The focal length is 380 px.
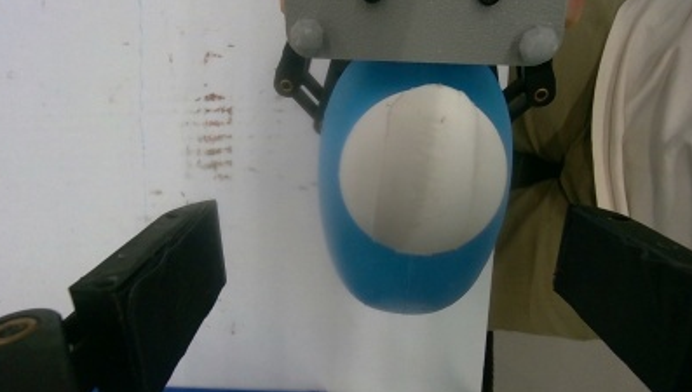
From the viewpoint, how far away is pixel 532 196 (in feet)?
1.429

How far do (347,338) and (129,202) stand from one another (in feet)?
0.729

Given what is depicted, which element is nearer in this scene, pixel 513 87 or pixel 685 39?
pixel 513 87

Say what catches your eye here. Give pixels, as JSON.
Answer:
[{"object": "white cap", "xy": [424, 168]}]

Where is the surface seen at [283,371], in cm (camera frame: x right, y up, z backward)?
(-5.6, -15.7, -33.8)

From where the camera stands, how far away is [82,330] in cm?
6.1

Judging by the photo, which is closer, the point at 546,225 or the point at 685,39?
the point at 685,39

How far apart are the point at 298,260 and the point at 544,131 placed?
0.302 meters

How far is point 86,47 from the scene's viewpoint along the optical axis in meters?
0.315

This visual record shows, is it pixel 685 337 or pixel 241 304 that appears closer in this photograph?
pixel 685 337

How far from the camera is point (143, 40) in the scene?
1.022 feet

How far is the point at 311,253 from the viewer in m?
0.324

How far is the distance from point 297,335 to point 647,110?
0.373 metres

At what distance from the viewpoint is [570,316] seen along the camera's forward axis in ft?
1.293

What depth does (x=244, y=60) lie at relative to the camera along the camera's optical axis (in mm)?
309

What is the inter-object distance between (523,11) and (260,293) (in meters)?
0.294

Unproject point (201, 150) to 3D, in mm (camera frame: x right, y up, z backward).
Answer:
(-122, 38, -319)

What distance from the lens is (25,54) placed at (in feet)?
1.042
